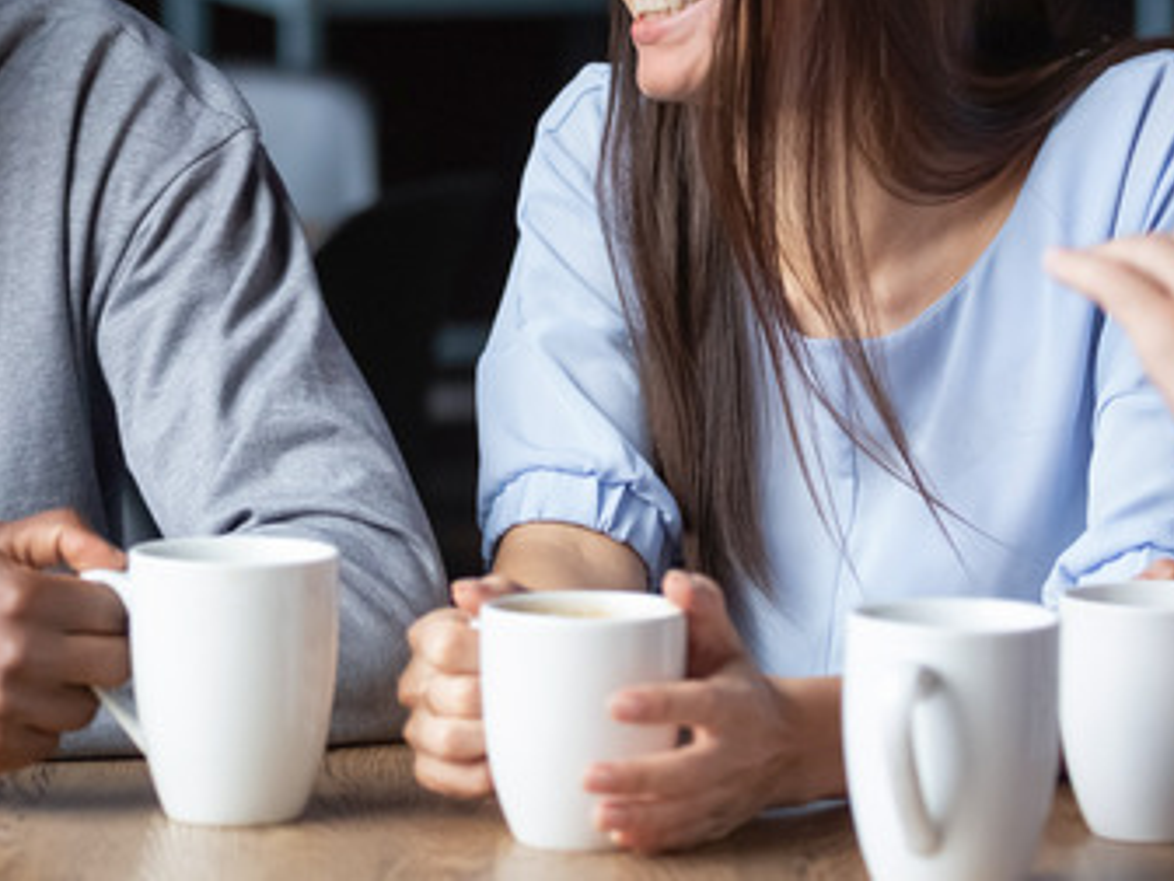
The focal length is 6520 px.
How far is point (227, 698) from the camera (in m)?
2.609
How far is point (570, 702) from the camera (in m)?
2.576
